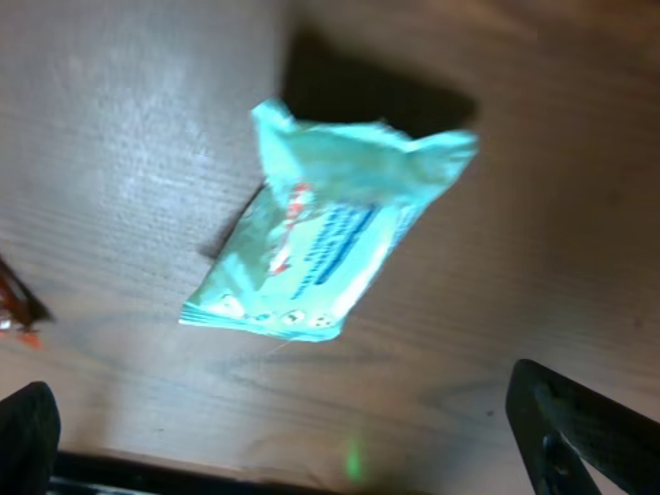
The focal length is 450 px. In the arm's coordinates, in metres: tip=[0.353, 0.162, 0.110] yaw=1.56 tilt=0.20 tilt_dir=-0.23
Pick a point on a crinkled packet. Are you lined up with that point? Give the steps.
Crinkled packet: pixel (358, 178)
Going straight down, the gripper lands at: (281, 206)
Offset right in the picture ≈ 0.027 m
Offset up in the picture ≈ 0.010 m
Picture right, in the arm's axes = (cos(yaw), sin(yaw)) = (cos(1.56), sin(1.56)) = (0.011, 1.000)
Picture up, in the arm's axes = (-sin(yaw), cos(yaw)) = (-1.000, 0.011)
Move = offset right * picture right + offset up * picture up = 0.027 * (0.011, 1.000) + 0.010 * (-1.000, 0.011) = (-0.010, 0.027) m
Goal = tip + move = (0.353, 0.162) + (-0.010, 0.027) = (0.343, 0.189) m
Length of the move = sqrt((-0.010)^2 + 0.027^2) = 0.029 m
Lined up (within 0.02 m)? 0.029 >= 0.02, so no
